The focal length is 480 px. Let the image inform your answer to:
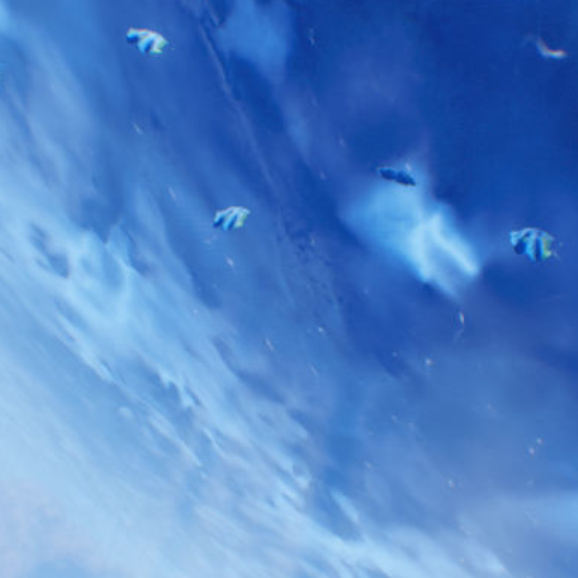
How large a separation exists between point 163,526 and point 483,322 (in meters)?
31.5

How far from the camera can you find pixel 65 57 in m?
9.83

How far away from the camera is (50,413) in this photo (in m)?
30.3

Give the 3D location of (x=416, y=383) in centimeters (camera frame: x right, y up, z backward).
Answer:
(256, -193, -964)

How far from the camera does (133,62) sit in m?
8.90

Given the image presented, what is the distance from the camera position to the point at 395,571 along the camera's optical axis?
15.5 m

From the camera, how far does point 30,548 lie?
25.8 metres

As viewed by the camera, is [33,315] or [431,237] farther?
[33,315]

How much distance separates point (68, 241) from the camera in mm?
14465

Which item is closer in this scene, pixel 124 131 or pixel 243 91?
pixel 243 91

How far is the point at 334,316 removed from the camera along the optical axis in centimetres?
984

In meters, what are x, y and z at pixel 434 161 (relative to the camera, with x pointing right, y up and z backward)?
(2.01, 1.73, -6.86)

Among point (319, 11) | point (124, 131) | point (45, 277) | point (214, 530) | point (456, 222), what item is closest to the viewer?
point (319, 11)

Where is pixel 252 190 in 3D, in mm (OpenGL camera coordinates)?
(-690, 1788, -9090)

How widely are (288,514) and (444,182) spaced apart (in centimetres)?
1501

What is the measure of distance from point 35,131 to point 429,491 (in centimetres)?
1309

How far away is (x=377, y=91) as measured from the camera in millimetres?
6750

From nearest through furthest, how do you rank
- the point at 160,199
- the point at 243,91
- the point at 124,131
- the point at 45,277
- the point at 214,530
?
the point at 243,91
the point at 124,131
the point at 160,199
the point at 45,277
the point at 214,530

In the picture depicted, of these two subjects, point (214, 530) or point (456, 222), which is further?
point (214, 530)

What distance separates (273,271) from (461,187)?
4.36m

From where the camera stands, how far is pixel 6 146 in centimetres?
1317

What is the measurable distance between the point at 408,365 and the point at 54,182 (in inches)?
399

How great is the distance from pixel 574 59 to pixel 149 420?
19.2 m
